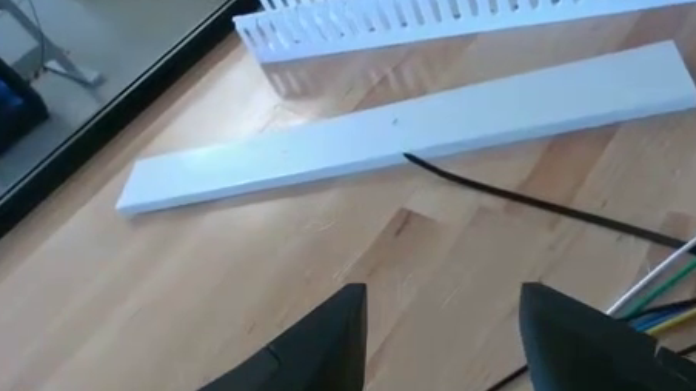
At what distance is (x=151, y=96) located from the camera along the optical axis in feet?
1.657

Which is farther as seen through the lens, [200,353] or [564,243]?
[200,353]

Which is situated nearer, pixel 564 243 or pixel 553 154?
pixel 564 243

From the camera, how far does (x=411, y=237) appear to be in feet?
0.916

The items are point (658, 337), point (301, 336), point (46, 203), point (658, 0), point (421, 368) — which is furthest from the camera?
point (46, 203)

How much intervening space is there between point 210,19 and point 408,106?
291 mm

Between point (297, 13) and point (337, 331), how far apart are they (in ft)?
1.257

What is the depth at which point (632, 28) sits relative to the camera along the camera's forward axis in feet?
1.043

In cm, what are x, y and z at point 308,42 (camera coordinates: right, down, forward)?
(-3.2, -13.1, 43.9)

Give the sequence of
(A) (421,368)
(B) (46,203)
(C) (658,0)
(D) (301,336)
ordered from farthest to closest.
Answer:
(B) (46,203) > (C) (658,0) > (A) (421,368) > (D) (301,336)

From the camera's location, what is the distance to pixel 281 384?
6.3 cm

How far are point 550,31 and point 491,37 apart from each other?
0.138 ft

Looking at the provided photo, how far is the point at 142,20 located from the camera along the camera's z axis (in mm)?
3439

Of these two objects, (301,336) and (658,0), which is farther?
(658,0)

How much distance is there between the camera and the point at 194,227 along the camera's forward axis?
0.359 metres

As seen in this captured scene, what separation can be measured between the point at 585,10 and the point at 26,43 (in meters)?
3.737

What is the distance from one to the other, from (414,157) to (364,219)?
52 millimetres

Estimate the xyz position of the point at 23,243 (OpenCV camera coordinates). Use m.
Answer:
(-0.263, 0.040, 0.429)

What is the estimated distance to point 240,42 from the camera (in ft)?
1.697

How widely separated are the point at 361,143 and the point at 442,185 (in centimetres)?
7.1

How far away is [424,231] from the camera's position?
278 mm

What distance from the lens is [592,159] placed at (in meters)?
0.265

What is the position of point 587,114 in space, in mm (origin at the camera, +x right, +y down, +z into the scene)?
(138, -47, 277)
